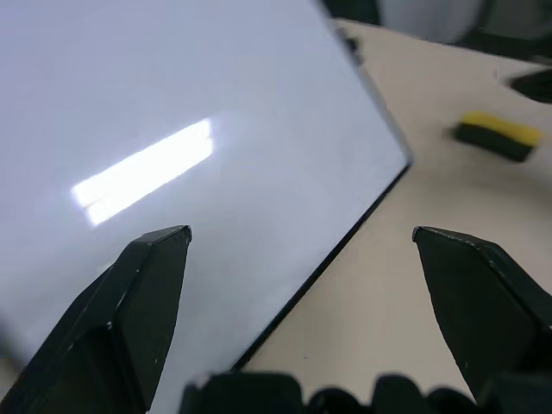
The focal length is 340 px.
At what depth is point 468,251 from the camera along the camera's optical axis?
7.7cm

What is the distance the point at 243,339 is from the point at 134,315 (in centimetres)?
11.0

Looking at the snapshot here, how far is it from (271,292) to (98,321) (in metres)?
0.130

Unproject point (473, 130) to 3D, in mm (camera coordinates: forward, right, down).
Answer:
(336, 198, -78)

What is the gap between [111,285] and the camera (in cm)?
6.4

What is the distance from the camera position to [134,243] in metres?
0.078

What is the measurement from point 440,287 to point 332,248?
132 millimetres

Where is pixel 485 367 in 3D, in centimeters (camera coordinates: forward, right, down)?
(7.1, 4.4, 3.4)

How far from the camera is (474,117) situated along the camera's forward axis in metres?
0.341

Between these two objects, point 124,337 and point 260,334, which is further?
point 260,334

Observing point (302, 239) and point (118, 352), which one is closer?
point (118, 352)

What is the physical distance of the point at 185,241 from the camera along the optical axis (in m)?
0.102

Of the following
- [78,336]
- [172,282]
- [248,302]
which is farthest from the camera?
[248,302]

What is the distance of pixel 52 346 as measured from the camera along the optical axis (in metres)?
0.055

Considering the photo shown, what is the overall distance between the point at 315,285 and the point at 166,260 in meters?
0.139

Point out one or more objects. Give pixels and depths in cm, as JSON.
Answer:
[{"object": "eraser", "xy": [501, 136], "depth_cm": 32.2}]

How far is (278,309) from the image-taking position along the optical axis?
183 millimetres

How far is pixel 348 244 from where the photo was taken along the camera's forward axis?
9.12 inches
